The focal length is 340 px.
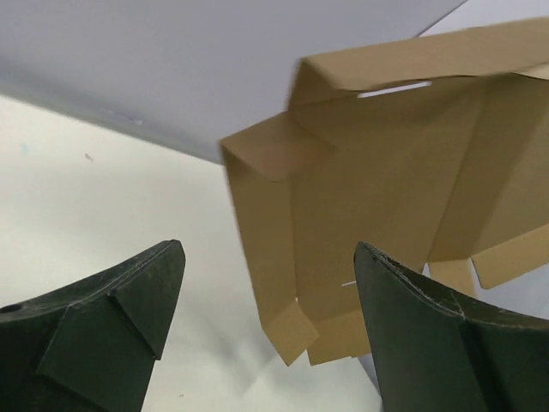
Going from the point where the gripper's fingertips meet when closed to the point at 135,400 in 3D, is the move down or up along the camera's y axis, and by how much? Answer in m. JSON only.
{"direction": "down", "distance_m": 0.042}

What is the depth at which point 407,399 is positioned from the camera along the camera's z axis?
8.7cm

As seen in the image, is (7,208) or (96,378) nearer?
(96,378)

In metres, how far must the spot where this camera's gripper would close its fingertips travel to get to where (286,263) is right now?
0.147

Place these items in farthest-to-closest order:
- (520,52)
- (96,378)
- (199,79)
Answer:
(199,79)
(520,52)
(96,378)

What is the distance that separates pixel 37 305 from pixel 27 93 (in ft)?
1.560

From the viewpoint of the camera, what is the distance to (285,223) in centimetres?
26.1

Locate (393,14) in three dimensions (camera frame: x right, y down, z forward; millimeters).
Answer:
(261, -442, 754)

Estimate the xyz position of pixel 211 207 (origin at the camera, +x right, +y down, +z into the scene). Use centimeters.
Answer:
(-13.3, -0.4, 67.1)

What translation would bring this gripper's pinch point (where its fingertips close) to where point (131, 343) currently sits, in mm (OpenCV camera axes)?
(-39, 24, -51)

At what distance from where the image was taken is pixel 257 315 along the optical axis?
0.581 metres

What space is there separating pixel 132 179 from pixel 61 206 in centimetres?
14.6

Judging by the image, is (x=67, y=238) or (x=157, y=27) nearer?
(x=67, y=238)

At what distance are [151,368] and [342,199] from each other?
0.621 ft

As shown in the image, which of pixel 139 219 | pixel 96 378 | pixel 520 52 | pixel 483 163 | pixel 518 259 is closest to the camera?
pixel 96 378

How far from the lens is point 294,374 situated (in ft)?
1.868

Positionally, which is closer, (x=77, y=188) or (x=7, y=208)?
(x=7, y=208)

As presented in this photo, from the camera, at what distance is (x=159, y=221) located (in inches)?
19.89

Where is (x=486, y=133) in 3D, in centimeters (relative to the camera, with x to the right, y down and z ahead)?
(16.8, -6.1, 26.8)

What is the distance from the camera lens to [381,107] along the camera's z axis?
221 millimetres

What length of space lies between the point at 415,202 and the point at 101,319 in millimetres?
274

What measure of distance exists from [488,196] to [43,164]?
1.582 ft

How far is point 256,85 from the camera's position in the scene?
2.382 ft

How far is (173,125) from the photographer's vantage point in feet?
2.281

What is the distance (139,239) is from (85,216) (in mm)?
75

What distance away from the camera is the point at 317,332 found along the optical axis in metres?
0.373

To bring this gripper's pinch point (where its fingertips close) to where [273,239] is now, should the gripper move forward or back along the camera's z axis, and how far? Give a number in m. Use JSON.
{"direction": "forward", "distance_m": 0.112}
